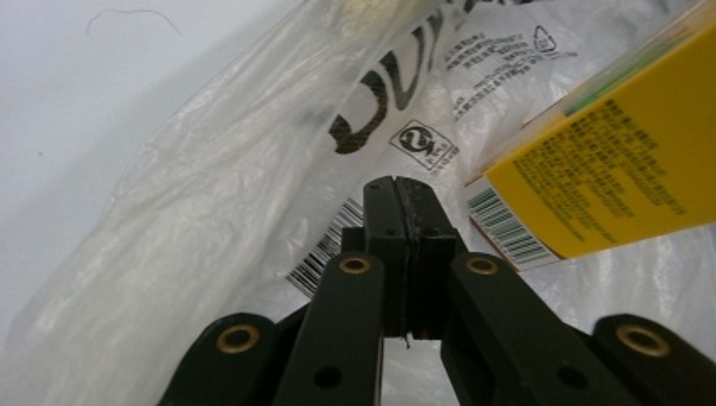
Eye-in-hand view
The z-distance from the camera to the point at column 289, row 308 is 115mm.
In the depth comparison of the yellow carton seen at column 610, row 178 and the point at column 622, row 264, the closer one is the yellow carton seen at column 610, row 178.
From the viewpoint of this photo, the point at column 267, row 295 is 115mm away.
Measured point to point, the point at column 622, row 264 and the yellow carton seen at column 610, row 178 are 94mm apart.
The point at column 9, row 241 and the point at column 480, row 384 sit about 125mm from each other.
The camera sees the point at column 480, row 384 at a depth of 65mm.
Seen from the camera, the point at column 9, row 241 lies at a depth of 100mm.
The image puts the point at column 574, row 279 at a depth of 152mm.
